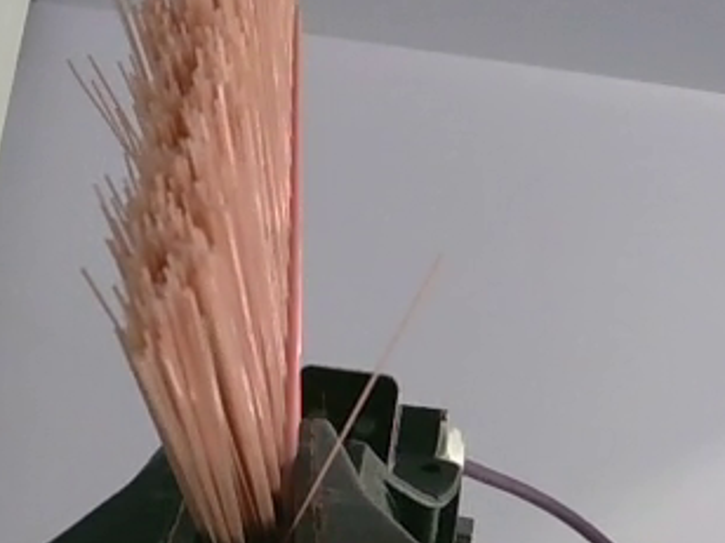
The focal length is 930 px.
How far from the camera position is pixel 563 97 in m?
0.935

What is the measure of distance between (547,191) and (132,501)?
835 mm

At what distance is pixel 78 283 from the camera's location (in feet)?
2.651

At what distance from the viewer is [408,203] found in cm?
87.8

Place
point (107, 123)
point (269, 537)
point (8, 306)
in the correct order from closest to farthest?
point (269, 537) → point (8, 306) → point (107, 123)

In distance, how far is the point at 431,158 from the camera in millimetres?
895

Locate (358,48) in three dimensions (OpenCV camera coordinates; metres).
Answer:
(-0.005, -0.217, 0.918)

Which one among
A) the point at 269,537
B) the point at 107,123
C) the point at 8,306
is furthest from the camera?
the point at 107,123

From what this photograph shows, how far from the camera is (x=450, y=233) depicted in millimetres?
876

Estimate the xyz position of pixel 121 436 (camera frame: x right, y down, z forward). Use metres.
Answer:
(-0.207, 0.141, 0.773)

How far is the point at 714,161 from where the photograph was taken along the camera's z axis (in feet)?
3.092

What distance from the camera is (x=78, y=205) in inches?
32.71

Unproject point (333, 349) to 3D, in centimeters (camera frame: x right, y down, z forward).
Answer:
(-2.7, 7.0, 82.6)

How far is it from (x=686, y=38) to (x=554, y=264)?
23.6 centimetres

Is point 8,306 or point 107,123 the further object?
point 107,123

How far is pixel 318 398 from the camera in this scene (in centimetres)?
35.2

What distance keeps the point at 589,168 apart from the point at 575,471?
29.2cm

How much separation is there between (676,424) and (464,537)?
1.981 ft

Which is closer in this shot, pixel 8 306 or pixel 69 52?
pixel 8 306

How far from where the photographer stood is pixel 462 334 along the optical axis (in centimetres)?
85.0

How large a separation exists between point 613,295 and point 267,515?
0.815m

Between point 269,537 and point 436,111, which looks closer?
point 269,537

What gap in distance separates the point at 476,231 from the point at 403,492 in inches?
24.69
